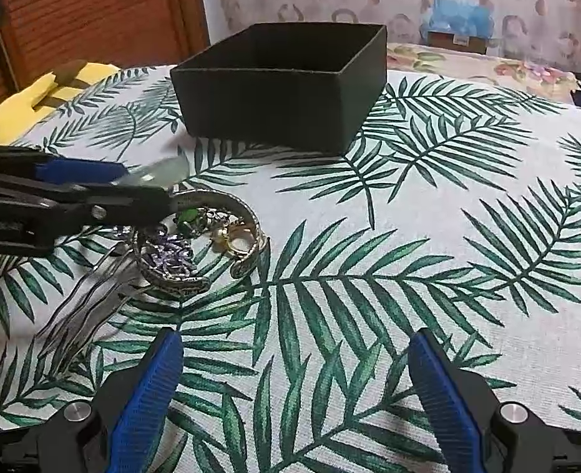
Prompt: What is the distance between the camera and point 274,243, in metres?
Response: Around 0.191 metres

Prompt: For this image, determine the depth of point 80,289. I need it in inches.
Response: Around 7.2 inches

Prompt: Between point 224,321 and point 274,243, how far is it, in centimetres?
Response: Around 4.9 centimetres

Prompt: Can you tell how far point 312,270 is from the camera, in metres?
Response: Around 0.176 metres

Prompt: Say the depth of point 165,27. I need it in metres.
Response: Around 1.193 metres

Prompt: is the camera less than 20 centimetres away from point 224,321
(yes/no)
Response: Yes

